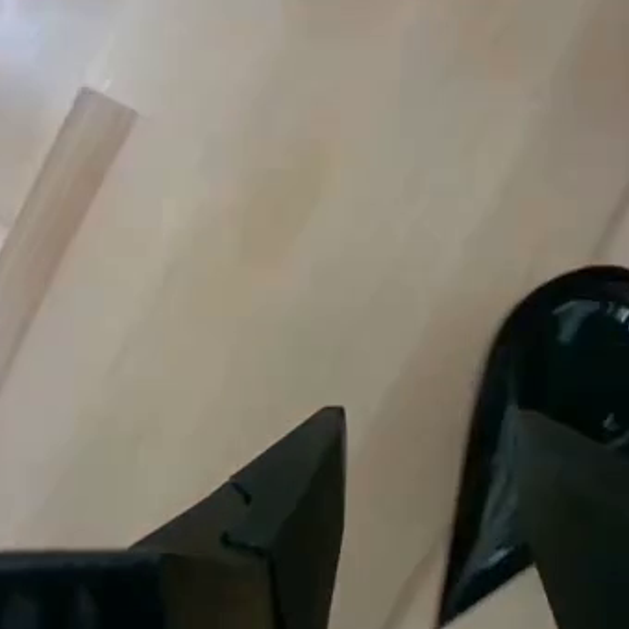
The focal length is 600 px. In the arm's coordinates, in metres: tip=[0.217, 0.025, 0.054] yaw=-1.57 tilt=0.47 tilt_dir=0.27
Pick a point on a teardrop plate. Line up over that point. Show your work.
Teardrop plate: at (583, 387)
Spot straight below the gripper: (440, 420)
Gap right in the image ≈ 0.036 m
Gap up in the image ≈ 0.008 m
Image right, in the arm's axes = (cos(yaw), sin(yaw)) = (cos(-1.57), sin(-1.57)) = (0.001, -1.000)
Image up, in the arm's axes = (-sin(yaw), cos(yaw)) = (1.000, 0.001)
Move = gap right × image right + gap up × image up = 0.036 × (0.001, -1.000) + 0.008 × (1.000, 0.001) = (0.008, -0.036) m
Target = tip + move = (0.217, 0.025) + (0.008, -0.036) = (0.225, -0.011) m
Distance to move = √(0.008² + (-0.036)²) = 0.037 m
Lined up before the move (within 0.02 m)? 0.037 ≥ 0.02, so no
